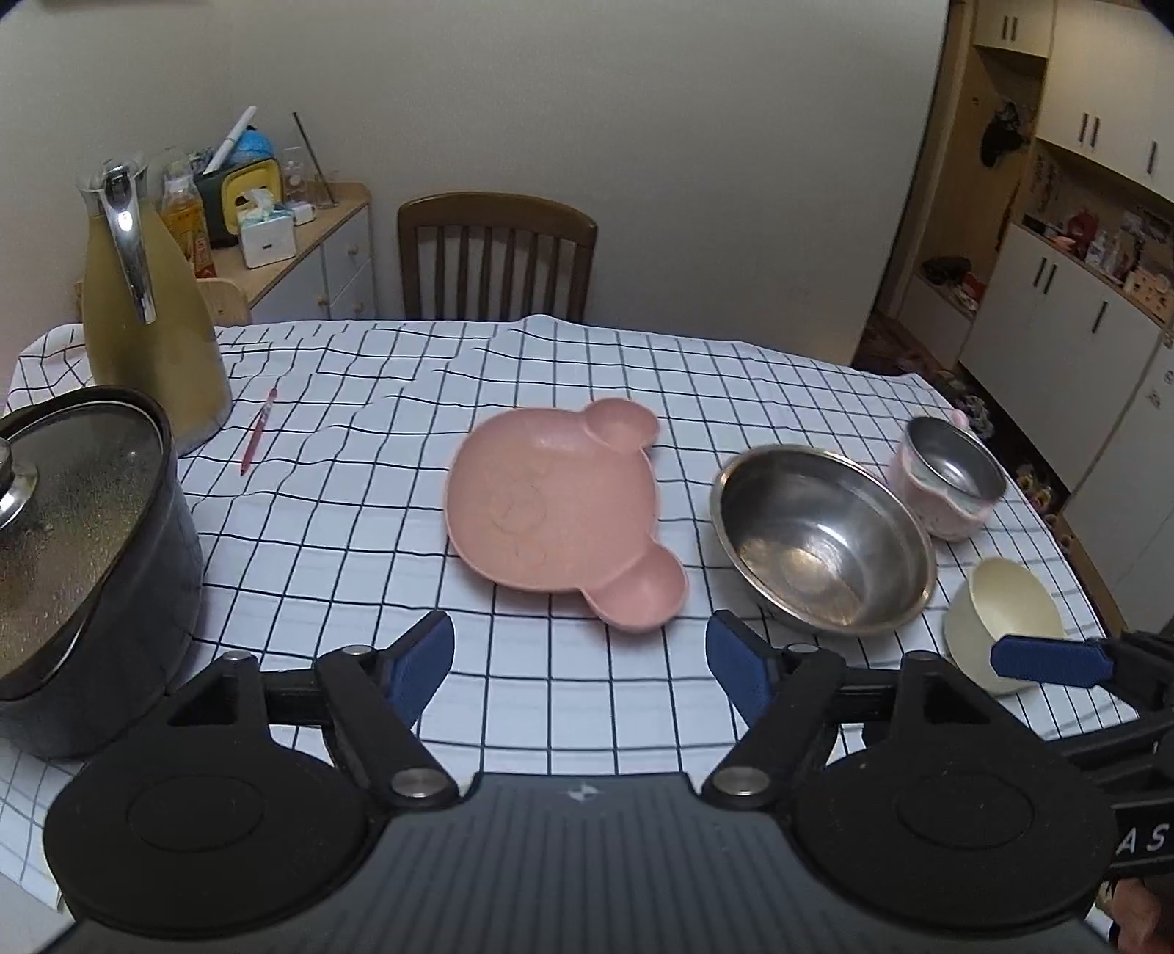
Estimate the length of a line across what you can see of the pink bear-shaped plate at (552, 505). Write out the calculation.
True size ~ 15.1 cm
Edges: (452, 543), (658, 505)
Size in pixels = sqrt((658 - 452)**2 + (543 - 505)**2) = 209 px
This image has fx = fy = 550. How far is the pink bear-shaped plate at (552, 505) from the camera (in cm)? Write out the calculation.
Depth = focal length * true size / size in pixels = 550 * 15.1 / 209 = 39.7 cm
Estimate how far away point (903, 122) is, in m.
0.90
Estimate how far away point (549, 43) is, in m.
0.83
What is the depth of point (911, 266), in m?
2.48
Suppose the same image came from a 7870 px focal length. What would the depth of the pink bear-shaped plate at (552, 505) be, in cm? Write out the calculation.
Depth = focal length * true size / size in pixels = 7870 * 15.1 / 209 = 568.6 cm
